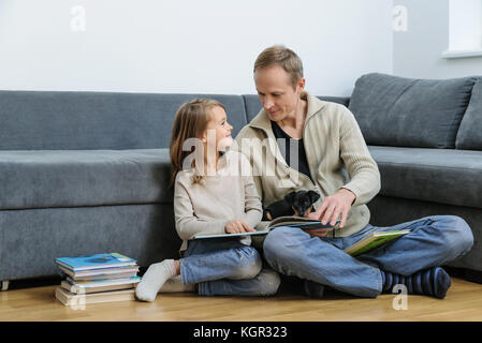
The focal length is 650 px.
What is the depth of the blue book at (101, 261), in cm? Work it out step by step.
Edges: (59, 265), (133, 258)
Real size ≈ 22.2 cm
Size in the image = √((133 - 59)² + (265 - 258)²) = 74 px
Distance from the camera = focal length · real size / size in the image = 650 · 22.2 / 74 = 195.0 cm
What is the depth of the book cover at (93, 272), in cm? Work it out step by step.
Edges: (63, 272), (138, 271)
Real size ≈ 22.1 cm
Size in the image = √((138 - 63)² + (272 - 271)²) = 75 px
Distance from the camera = focal length · real size / size in the image = 650 · 22.1 / 75 = 191.5 cm
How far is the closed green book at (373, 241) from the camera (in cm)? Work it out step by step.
Edges: (349, 254), (407, 229)
Real size ≈ 18.4 cm
Size in the image = √((407 - 349)² + (254 - 229)²) = 63 px
Distance from the camera = focal length · real size / size in the image = 650 · 18.4 / 63 = 189.8 cm
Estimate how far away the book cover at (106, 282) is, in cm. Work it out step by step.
Edges: (62, 282), (139, 280)
Real size ≈ 22.5 cm
Size in the image = √((139 - 62)² + (282 - 280)²) = 77 px
Distance from the camera = focal length · real size / size in the image = 650 · 22.5 / 77 = 189.9 cm
